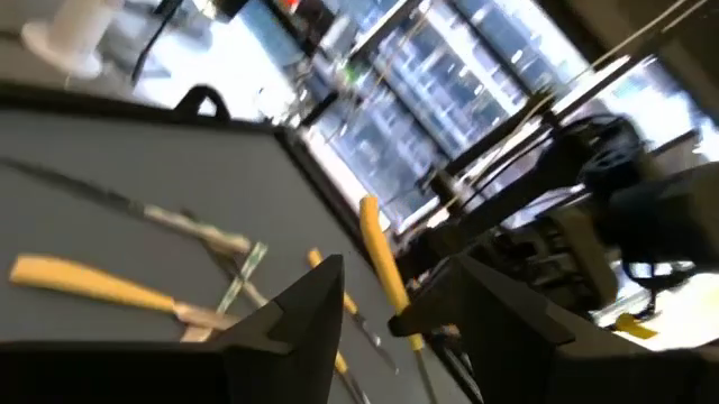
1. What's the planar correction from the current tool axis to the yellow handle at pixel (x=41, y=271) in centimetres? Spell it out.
twenty-four centimetres left / seven centimetres down
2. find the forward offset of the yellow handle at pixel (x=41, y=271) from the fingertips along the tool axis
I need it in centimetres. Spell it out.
twelve centimetres
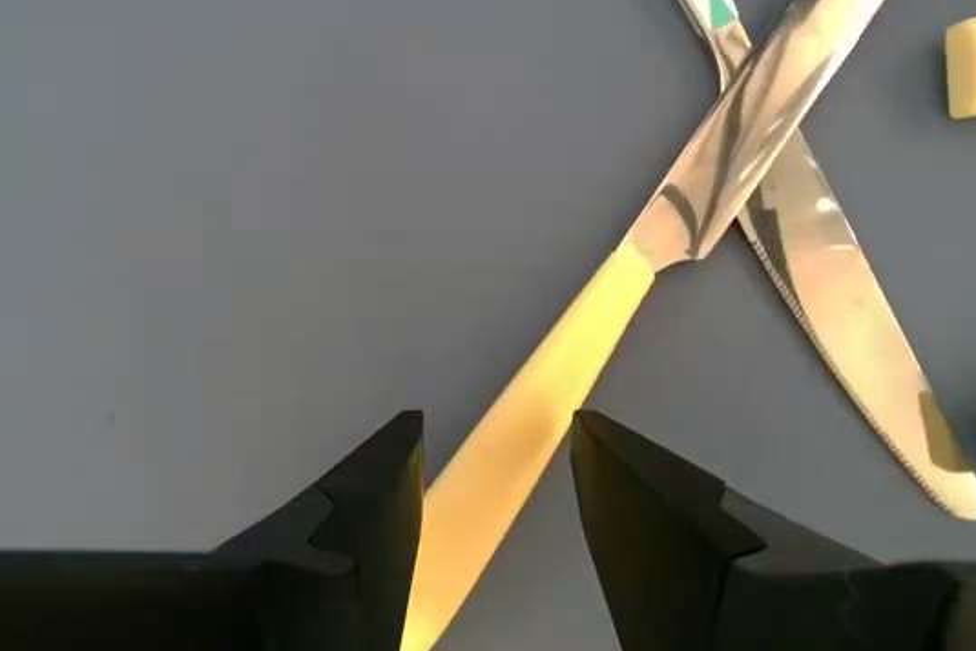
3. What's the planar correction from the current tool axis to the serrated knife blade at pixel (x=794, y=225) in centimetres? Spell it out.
six centimetres right / four centimetres up
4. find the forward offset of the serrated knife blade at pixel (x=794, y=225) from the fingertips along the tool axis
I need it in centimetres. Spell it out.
two centimetres
